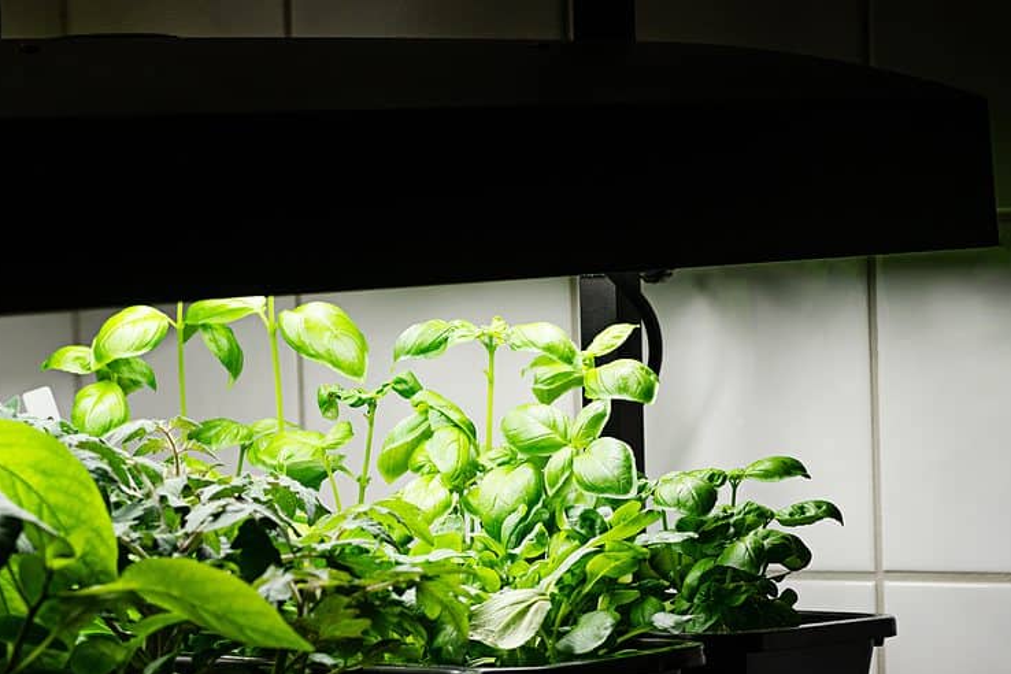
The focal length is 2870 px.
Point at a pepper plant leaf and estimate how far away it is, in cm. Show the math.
Position in the image: (204, 602)
Edge pixels: (73, 593), (310, 645)
Size in the image = √((310 − 73)² + (645 − 593)²) = 243 px
Real size ≈ 10.3 cm
Depth = focal length × real size ÷ size in the image = 2870 × 10.3 ÷ 243 = 121.7 cm
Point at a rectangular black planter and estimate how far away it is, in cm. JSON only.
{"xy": [780, 670], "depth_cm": 152.4}
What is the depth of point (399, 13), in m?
1.97
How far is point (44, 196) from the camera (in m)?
1.12
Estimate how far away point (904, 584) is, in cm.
178.5
